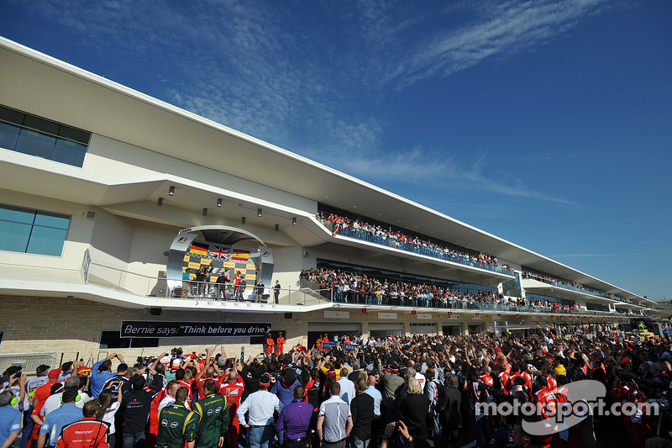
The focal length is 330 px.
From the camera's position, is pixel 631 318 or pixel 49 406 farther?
pixel 631 318

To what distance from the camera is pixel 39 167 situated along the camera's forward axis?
10.9 metres

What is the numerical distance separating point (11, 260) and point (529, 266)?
5440cm

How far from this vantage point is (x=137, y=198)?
1430 cm

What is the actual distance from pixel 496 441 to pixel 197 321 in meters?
13.1

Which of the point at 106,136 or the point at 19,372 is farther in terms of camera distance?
the point at 106,136

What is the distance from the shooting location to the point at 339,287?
724 inches

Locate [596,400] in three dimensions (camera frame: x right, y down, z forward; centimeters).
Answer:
(516, 349, 655)

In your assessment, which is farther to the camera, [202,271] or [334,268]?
[334,268]

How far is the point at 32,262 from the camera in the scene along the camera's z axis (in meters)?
11.6

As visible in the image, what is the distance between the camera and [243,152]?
54.6 ft

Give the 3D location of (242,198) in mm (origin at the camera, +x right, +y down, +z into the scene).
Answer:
(-4374, -1177, 15453)

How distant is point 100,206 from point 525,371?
15.6 m

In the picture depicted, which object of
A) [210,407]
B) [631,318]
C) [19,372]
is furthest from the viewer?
[631,318]

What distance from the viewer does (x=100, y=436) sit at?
3955mm

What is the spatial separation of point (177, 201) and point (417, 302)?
16.5 m

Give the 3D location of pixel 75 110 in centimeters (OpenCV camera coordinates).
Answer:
(-1009, -439, 1280)

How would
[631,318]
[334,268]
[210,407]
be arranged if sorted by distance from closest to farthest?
[210,407] → [334,268] → [631,318]

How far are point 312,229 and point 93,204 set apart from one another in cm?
996

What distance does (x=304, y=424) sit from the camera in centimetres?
475

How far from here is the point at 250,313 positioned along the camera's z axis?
16.5 meters

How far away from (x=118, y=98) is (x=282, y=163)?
7644 millimetres

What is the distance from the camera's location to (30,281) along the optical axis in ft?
33.7
